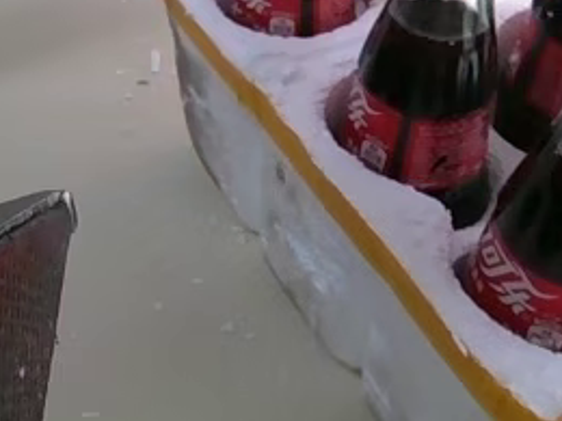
Q1. How far is the spot at (359, 394) from the spot at (24, 376)?
(A) 49.1 centimeters (B) 26.9 centimeters
A1. B

Q2. Depth ordering question: the spot at (243, 234) in front of the spot at (489, 154) relative to the camera?
(A) No (B) Yes
A2. A

Q3. Is it more than 60 centimeters from the camera to the spot at (377, 262)?
(A) No (B) Yes
A3. A

Q4. Taking depth into account, what's the distance between the spot at (489, 154) and the spot at (370, 374)?
(A) 2.6 centimeters (B) 4.9 centimeters (C) 9.2 centimeters
A4. C

Q5. Q: distance between the spot at (377, 262) and the spot at (560, 417)?
(A) 4.3 centimeters (B) 11.2 centimeters (C) 6.9 centimeters
A5. C

Q6. whether the spot at (24, 376) is farther from the viewer than the spot at (370, 374)
(A) No (B) Yes
A6. A

